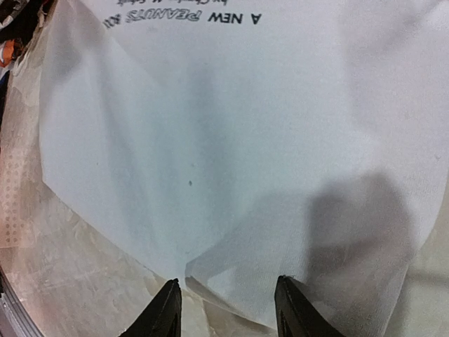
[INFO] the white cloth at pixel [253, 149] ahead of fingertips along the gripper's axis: 0.030 m.
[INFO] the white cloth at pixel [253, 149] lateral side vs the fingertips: Right.
